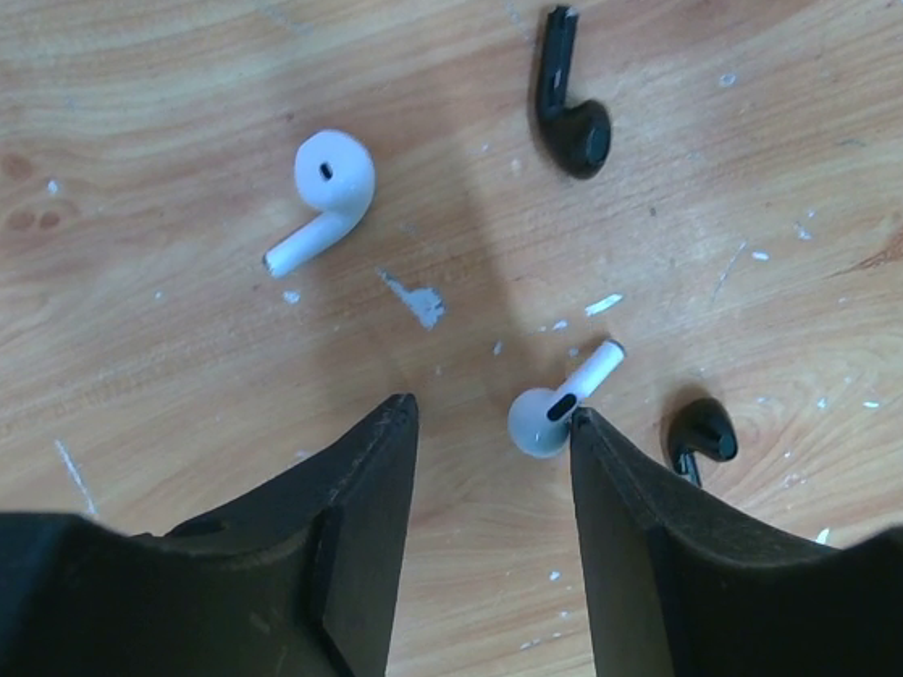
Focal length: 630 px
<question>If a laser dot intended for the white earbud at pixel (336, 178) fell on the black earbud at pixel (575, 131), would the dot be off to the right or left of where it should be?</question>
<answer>right</answer>
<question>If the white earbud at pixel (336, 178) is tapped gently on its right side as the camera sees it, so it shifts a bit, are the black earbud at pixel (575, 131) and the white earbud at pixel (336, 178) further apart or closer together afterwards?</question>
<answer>further apart</answer>
